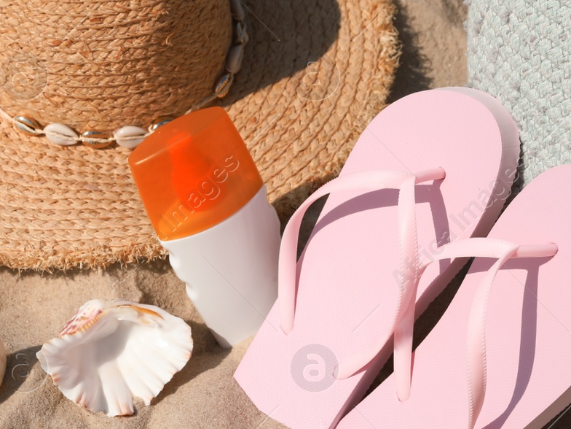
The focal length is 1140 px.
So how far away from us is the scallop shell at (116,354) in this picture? 65.1 centimetres.
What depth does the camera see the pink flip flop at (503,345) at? 60.0 centimetres.
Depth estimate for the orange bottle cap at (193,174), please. 61.5 centimetres.
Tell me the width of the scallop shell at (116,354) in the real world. 8.5 centimetres.
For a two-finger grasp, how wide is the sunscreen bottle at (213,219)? 6.2 centimetres.
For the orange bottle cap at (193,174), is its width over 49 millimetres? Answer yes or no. Yes.
